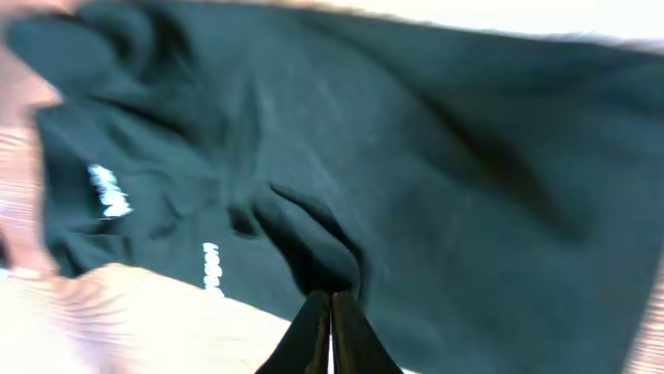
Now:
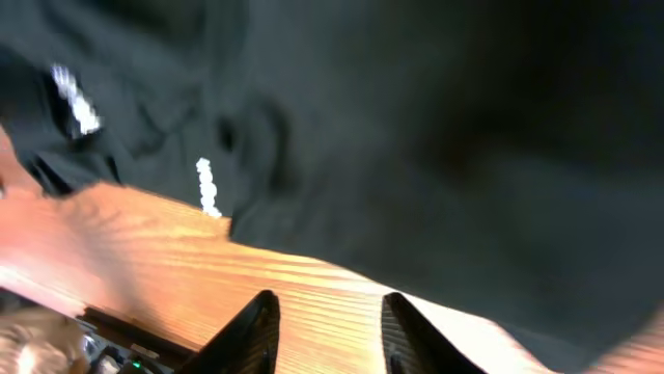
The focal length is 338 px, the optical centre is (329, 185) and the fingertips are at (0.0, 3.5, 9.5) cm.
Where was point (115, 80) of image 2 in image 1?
[147, 174]
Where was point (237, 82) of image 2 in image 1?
[247, 176]
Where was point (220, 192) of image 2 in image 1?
[224, 271]
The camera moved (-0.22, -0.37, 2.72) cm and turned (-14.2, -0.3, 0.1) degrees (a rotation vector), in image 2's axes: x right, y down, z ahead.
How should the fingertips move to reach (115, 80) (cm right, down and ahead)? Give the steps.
Match in image 1: (147, 174)
Lens distortion: small
Corrected for the turn = (147, 174) rotated by (14.2, 0.3, -0.1) degrees = (142, 88)
Disparity in x = 142 − 115 = 27 px
Pixels from centre = 142 − 329 = -187 px
Depth = (focal length × move right − pixels from centre × move ahead) / disparity = (338 × (-0.22) − (-187) × 2.72) / 27 = (-74.36 − (-508.64)) / 27 = 434.28 / 27 = 16.1 cm
Right of the camera = (x − centre x) × depth / focal length = (115 − 329) × 16.1 / 338 = -10.2 cm
Down from the camera = (y − centre y) × depth / focal length = (80 − 185) × 16.1 / 338 = -5.0 cm
From the fingertips = (right, down, depth) − fingertips = (-10.2, -5.0, 16.1) − (0.0, 3.5, 9.5) = (-10.2, -8.5, 6.6) cm
Would the fingertips close on that exact spot? no
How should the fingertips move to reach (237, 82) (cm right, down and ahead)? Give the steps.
Match in image 1: (247, 176)
Lens distortion: small
Corrected for the turn = (247, 176) rotated by (14.2, 0.3, -0.1) degrees = (246, 90)
Disparity in x = 246 − 237 = 9 px, too small to triangulate
Depth by eye ≈ 14.1 cm
Right of the camera = (x − centre x) × depth / focal length = (237 − 329) × 14.1 / 338 = -3.8 cm
Down from the camera = (y − centre y) × depth / focal length = (82 − 185) × 14.1 / 338 = -4.3 cm
From the fingertips = (right, down, depth) − fingertips = (-3.8, -4.3, 14.1) − (0.0, 3.5, 9.5) = (-3.8, -7.8, 4.6) cm
Would the fingertips close on that exact spot? no
